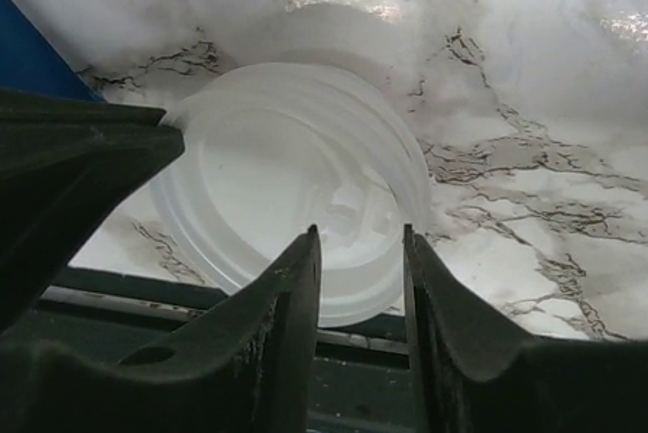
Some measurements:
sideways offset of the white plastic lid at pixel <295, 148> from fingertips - Left 2.3 cm.
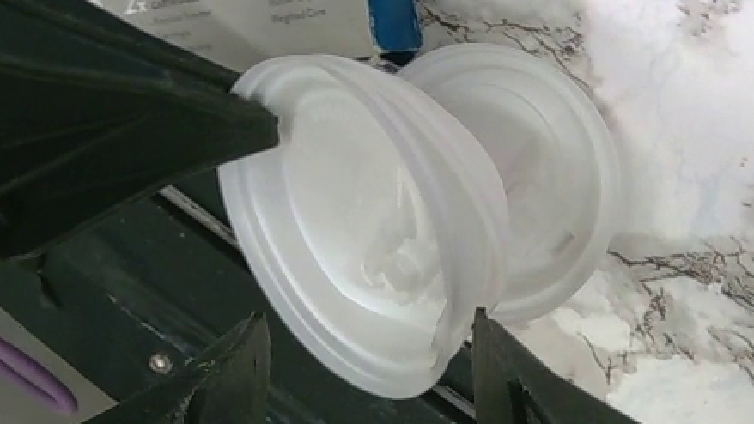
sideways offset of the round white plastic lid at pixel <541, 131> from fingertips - Right 5.3 cm.
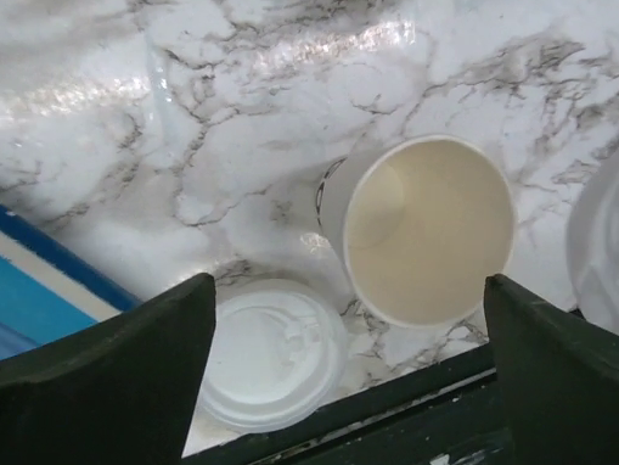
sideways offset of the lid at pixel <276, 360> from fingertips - Left 5.2 cm.
